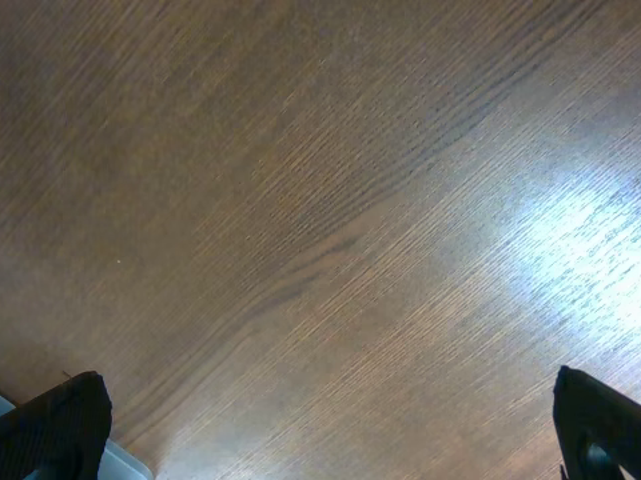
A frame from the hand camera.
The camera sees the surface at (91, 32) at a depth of 26.2 cm.
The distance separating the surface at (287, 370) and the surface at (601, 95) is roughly 28.3 cm.
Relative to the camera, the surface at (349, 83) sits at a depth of 27.2 cm.
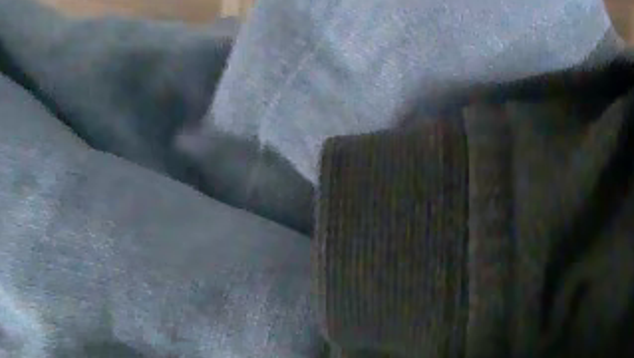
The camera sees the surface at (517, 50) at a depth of 8.3 cm.
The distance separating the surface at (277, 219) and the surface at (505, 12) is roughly 4.7 cm.
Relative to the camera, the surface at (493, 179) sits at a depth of 7.8 cm.
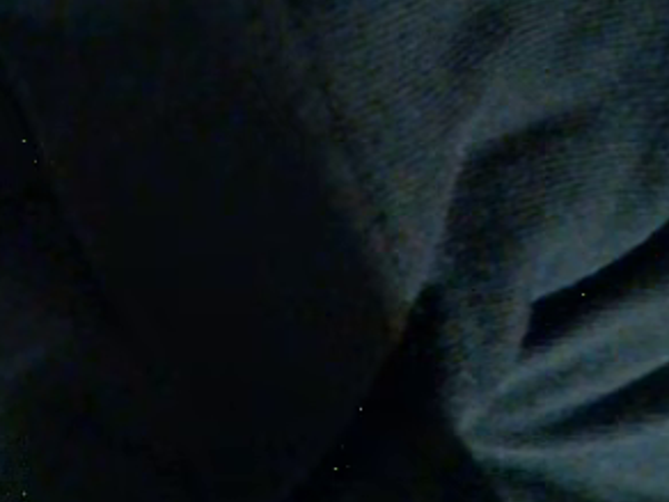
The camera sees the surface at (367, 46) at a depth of 7.3 cm.
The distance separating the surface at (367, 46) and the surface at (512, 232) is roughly 2.8 cm.
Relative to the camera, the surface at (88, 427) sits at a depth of 7.8 cm.
